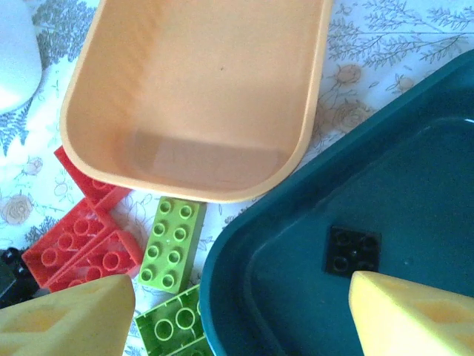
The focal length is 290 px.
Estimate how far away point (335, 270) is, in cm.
18.3
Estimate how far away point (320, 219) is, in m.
0.207
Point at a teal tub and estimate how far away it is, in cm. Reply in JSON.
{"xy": [244, 281], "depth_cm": 19.9}
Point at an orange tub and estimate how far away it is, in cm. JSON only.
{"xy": [201, 89], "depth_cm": 24.9}
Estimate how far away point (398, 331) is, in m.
0.067
